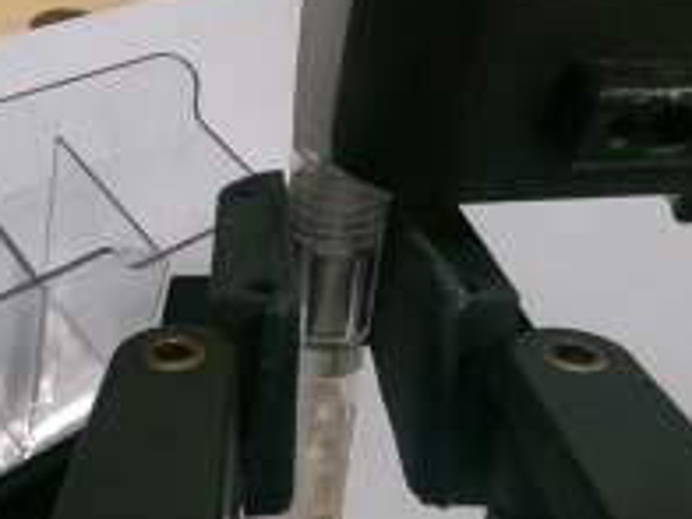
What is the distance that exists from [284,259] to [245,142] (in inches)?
12.26

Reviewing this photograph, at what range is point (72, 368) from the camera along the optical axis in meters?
0.228

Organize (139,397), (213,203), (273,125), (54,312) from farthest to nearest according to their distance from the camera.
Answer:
(273,125), (213,203), (54,312), (139,397)

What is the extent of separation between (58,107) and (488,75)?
190 millimetres

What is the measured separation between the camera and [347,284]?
95 mm

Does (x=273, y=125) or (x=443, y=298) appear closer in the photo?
(x=443, y=298)

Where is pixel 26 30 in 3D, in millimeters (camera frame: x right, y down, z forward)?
(-185, -133, 424)

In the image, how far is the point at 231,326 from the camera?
0.079 meters

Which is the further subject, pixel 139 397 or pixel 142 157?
pixel 142 157

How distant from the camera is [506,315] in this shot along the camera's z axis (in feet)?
0.263

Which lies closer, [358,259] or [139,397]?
[139,397]

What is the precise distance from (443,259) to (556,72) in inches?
0.89

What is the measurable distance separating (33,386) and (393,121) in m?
0.178

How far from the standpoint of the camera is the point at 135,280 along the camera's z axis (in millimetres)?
213

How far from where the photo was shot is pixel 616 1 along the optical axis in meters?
0.070

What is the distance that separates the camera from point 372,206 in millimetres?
90

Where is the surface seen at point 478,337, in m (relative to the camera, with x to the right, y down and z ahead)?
(0.013, 0.008, 0.080)

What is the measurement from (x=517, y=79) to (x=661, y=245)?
412mm

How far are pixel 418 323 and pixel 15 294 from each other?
0.398ft

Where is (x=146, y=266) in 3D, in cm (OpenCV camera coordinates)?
(-5.6, 0.2, 21.1)

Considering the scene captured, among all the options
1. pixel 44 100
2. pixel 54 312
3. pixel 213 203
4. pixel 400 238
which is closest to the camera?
pixel 400 238

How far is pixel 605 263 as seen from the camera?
0.425 metres

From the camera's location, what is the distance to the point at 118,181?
274 millimetres
